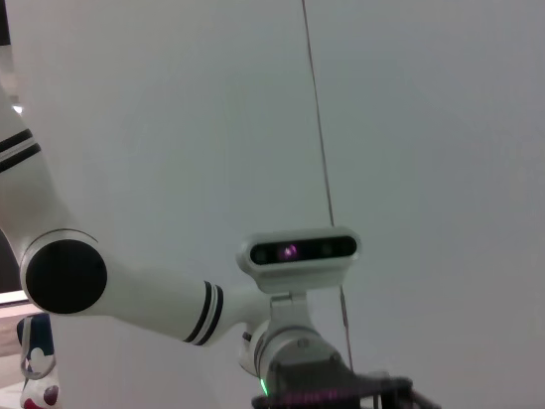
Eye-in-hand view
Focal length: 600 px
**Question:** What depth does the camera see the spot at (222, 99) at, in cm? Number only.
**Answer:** 76.7

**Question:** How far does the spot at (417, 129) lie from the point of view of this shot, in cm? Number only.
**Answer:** 77.7

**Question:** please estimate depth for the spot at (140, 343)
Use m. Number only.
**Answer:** 0.780

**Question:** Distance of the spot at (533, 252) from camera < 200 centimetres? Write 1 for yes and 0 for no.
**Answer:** 1

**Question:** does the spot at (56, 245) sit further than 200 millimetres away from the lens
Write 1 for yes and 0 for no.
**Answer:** 1

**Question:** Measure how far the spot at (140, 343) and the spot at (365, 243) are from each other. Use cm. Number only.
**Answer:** 31.8

